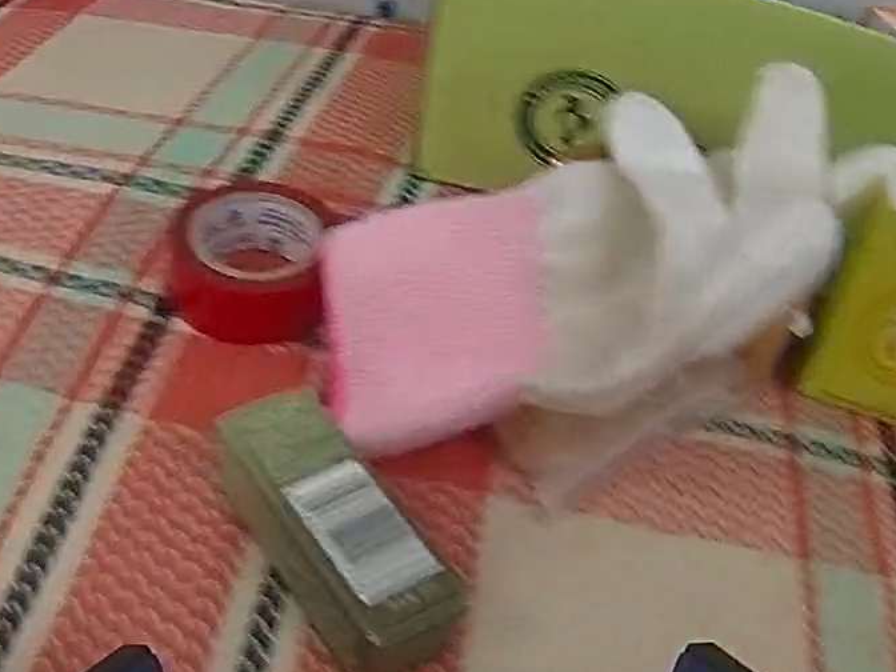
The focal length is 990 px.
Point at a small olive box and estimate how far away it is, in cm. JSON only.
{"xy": [344, 536], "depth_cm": 18.6}
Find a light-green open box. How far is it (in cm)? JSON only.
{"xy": [652, 35], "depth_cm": 25.9}
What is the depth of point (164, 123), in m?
0.317
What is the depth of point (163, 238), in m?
0.274
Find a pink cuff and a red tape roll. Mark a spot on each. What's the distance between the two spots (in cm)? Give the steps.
Pink cuff: at (439, 315), depth ≈ 23.1 cm
Red tape roll: at (251, 263), depth ≈ 25.2 cm
Gap across the image ≈ 5.1 cm
Depth gap = 25.2 - 23.1 = 2.1 cm
Straight-line distance = √(gap across the image² + depth gap²) = √(5.1² + 2.1²) = 5.5 cm
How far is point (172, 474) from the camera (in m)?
0.218
